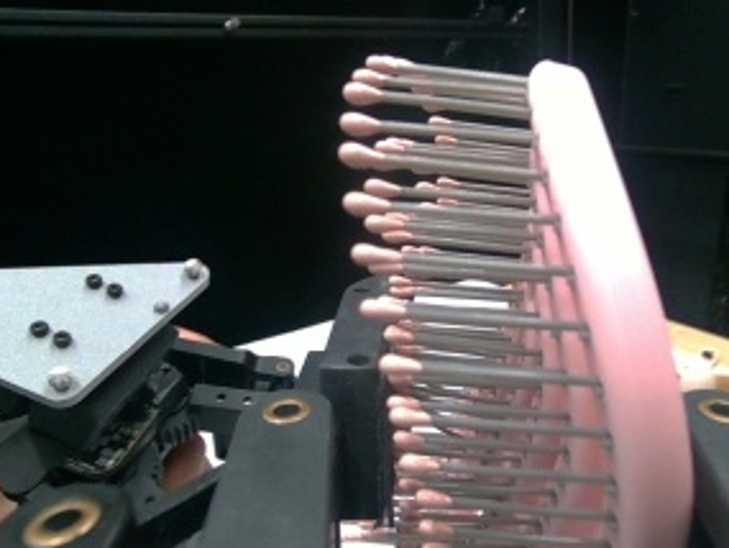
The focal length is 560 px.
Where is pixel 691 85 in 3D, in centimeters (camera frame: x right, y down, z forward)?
(82.9, -47.7, 132.9)

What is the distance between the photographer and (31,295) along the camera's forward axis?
0.604 feet

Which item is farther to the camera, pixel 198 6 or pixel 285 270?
pixel 285 270

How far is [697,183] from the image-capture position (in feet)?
4.513

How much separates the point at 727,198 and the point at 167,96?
4.489ft

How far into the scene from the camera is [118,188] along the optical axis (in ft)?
3.599

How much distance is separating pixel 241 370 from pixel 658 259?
1541 millimetres

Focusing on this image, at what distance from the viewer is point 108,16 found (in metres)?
0.987

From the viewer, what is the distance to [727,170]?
3.355 ft

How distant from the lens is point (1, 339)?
174 mm

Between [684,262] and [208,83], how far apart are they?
4.168ft

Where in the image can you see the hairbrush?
(604, 285)

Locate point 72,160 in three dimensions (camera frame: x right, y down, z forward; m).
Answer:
(-0.515, -0.202, 1.052)

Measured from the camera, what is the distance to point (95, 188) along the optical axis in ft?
3.542

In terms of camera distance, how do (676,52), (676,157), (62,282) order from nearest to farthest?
(62,282) < (676,157) < (676,52)

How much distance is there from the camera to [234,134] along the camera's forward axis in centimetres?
117.2

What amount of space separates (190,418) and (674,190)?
1.522 meters

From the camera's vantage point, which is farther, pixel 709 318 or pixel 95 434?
pixel 709 318
